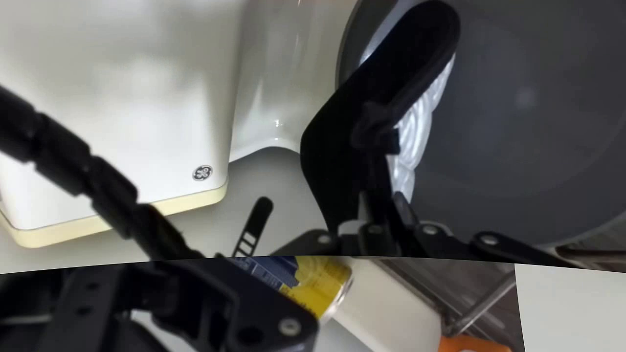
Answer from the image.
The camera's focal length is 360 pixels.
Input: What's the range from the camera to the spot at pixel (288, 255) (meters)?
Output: 0.110 m
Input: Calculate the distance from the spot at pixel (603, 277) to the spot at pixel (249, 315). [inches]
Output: 3.9 in
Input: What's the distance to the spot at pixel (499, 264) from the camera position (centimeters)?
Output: 11.2 cm
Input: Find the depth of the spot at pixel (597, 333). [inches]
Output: 3.6 in
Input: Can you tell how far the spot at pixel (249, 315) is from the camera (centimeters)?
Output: 8.8 cm
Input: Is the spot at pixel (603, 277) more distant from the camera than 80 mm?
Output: Yes
